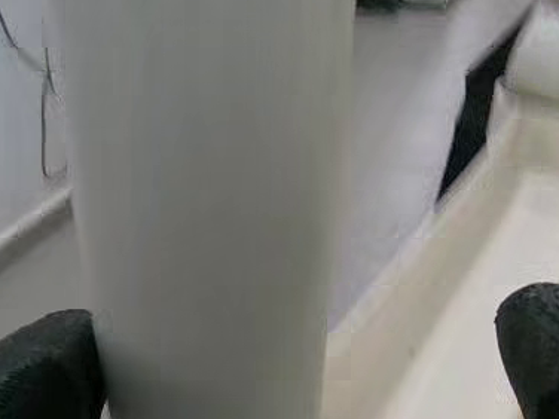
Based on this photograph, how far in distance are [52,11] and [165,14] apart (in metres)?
0.016

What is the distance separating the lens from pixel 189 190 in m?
0.071

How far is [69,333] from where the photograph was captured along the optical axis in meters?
0.082

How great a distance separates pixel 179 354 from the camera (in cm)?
7.9

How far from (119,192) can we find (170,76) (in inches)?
0.62

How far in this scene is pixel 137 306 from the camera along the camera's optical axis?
0.078 meters

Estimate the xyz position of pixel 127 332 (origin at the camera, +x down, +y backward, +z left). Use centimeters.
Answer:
(1.7, -8.1, 2.1)

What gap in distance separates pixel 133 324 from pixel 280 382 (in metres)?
0.023

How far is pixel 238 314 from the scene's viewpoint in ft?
0.256

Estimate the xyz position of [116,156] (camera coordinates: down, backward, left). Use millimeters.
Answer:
(-6, -71, 19)

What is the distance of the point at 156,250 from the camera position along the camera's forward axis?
0.244 ft

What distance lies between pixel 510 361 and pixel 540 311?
13mm

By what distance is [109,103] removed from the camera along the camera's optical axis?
0.069 meters

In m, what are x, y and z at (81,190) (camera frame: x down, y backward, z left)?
(-0.002, -0.078, 0.026)

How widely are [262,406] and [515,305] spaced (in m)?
0.043

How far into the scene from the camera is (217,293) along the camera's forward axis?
0.076 metres

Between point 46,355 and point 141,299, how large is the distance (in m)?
0.014

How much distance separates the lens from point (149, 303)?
7.7 centimetres
